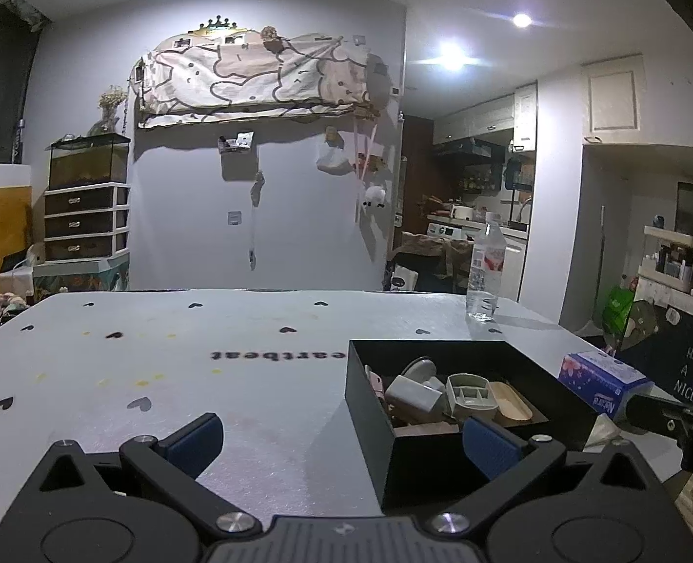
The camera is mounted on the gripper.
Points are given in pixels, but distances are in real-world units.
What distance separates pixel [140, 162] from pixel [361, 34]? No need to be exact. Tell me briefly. Pixel [140, 162] and pixel [361, 34] are 1.1 metres apart.
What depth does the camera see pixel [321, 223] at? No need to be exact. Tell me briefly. Along the camera's viewing axis, pixel [321, 223] is 1.5 metres out.
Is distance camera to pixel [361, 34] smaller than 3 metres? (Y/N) Y
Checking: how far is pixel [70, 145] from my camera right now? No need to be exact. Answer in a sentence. The distance from the camera to pixel [70, 145] comes out to 1.1 metres.
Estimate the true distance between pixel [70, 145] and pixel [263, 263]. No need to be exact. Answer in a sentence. Taking depth into account, pixel [70, 145] and pixel [263, 263] are 1.0 metres apart.
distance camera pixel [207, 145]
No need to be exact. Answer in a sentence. Relative to the camera, pixel [207, 145] sits at a depth of 1.3 metres.
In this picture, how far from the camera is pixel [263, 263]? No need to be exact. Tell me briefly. The z-distance from the camera to pixel [263, 263] is 1.5 metres.
